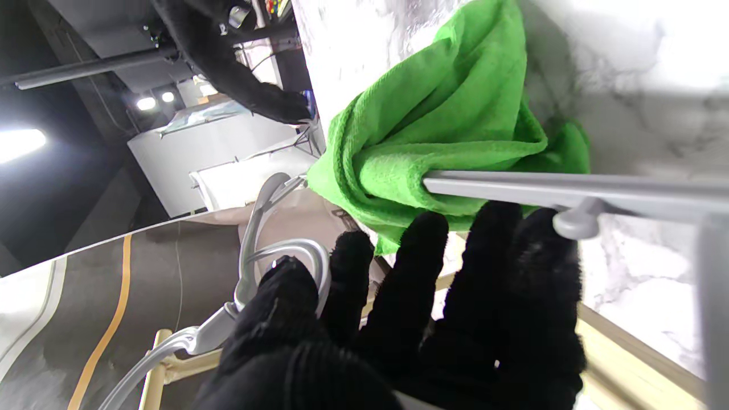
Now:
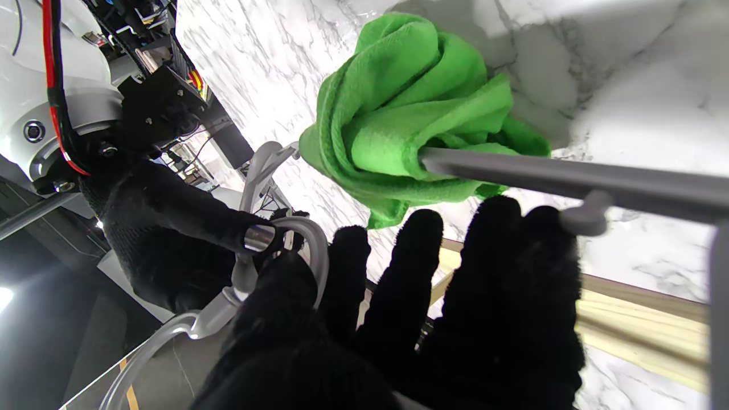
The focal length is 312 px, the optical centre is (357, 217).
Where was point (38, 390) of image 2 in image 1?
[44, 235]
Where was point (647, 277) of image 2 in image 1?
[671, 346]
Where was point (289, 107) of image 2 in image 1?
[365, 48]
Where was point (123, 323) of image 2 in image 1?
[136, 202]
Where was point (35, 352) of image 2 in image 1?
[51, 200]
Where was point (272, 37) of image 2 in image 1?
out of view
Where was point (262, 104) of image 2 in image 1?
[338, 37]
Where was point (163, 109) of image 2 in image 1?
out of view
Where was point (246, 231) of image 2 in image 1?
moved
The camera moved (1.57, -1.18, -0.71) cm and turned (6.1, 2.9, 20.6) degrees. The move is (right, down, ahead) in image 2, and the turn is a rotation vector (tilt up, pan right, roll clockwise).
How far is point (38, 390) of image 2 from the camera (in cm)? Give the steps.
Same point in image 1: (44, 235)
Lens distortion: too large to triangulate
Depth by eye ~ 280.9 cm
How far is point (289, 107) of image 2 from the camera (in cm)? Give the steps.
Same point in image 1: (365, 48)
Lens distortion: small
Without the rotation = (365, 48) rotated by (-6.1, -2.9, -20.6) degrees = (298, 98)
Shift in x = 298 - 289 = 9 px, too small to triangulate
Depth by eye ~ 49.4 cm
